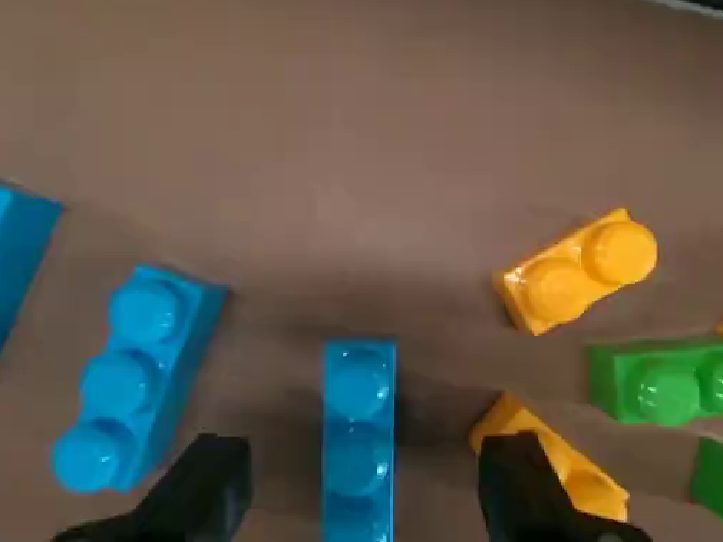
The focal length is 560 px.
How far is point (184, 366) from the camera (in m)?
0.251
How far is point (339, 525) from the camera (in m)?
0.215
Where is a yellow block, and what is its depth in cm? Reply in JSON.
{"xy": [580, 271], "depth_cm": 22.5}
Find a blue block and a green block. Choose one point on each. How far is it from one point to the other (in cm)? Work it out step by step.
Blue block: at (359, 458), depth ~ 21.6 cm
Green block: at (680, 384), depth ~ 22.5 cm
Difference in the image plane ~ 13.3 cm
Depth difference = 22.5 - 21.6 = 0.9 cm
Total distance = sqrt(difference in the image plane**2 + depth difference**2) = sqrt(13.3**2 + 0.9**2) = 13.3 cm
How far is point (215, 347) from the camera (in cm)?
27.4
